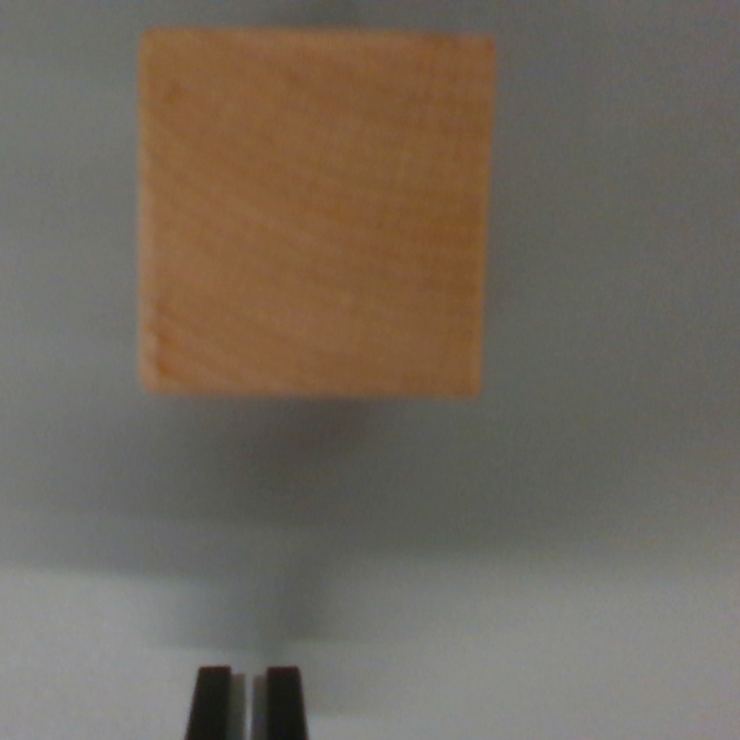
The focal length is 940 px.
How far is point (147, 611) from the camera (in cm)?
16.2
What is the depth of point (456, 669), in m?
0.166
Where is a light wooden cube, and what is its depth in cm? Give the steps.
Position in the image: (315, 161)
Endpoints: (312, 394), (317, 31)
Size in pixels = sqrt((317 - 312)^2 + (394 - 31)^2) = 363 px
Real size: about 4.4 cm
Depth = focal length * real size / size in pixels = 940 * 4.4 / 363 = 11.4 cm
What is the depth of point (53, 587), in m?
0.161
